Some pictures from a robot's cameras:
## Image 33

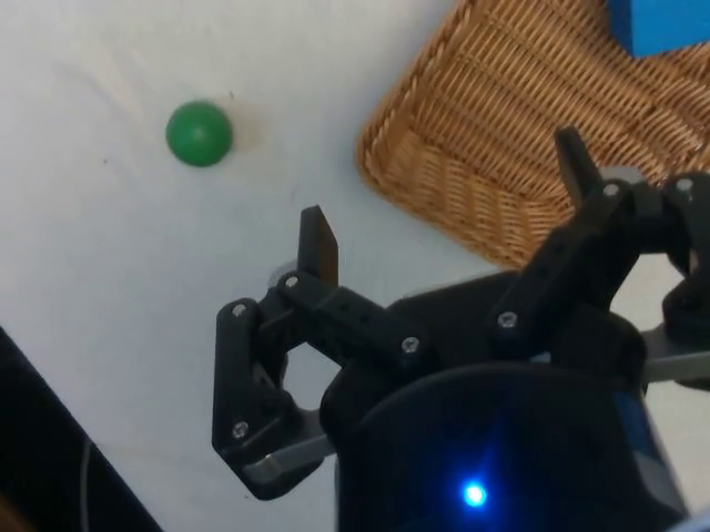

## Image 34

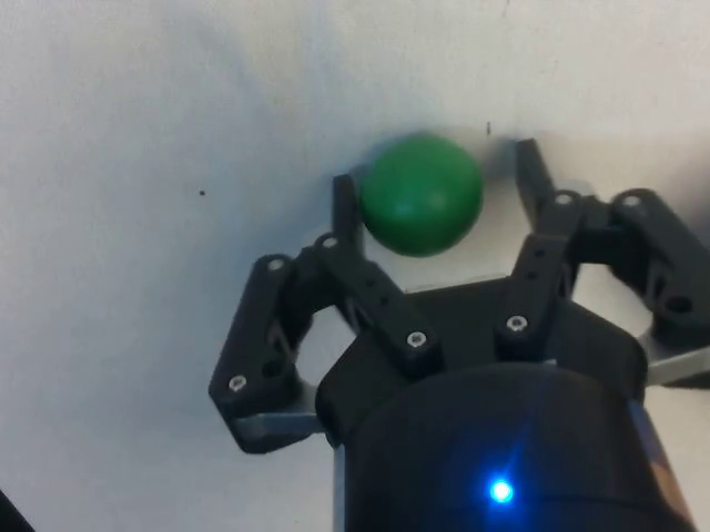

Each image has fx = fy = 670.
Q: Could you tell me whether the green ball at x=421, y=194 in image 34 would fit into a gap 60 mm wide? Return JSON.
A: {"estimate": true}
